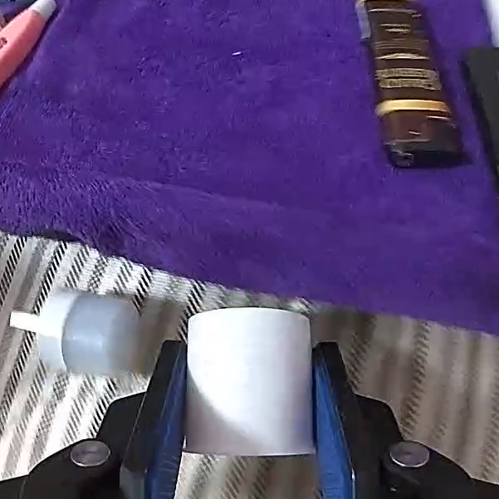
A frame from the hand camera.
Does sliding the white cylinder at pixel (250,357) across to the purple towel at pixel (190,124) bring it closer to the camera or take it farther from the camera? Farther.
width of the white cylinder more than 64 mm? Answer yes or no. No.
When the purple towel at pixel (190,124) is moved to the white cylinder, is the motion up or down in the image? Down.
